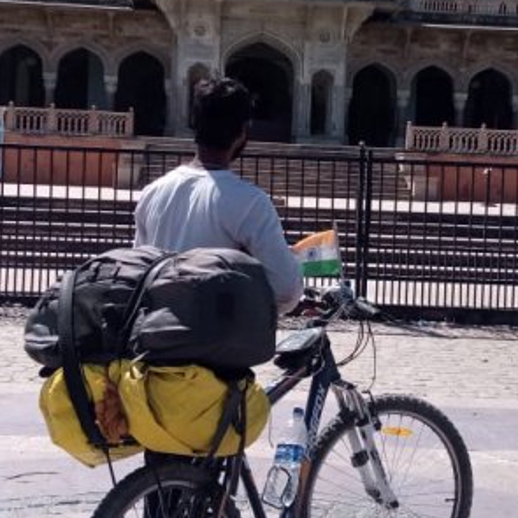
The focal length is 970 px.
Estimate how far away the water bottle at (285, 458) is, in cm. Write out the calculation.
Edges: (301, 407), (275, 509)
Actual size ≈ 34.7 cm
Size in pixels = √((301 - 275)² + (509 - 407)²) = 105 px
Distance = focal length · actual size / size in pixels = 970 · 34.7 / 105 = 320.6 cm
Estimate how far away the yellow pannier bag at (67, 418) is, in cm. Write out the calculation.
Edges: (60, 369), (103, 465)
Actual size ≈ 28.5 cm
Size in pixels = √((103 - 60)² + (465 - 369)²) = 105 px
Distance = focal length · actual size / size in pixels = 970 · 28.5 / 105 = 263.3 cm
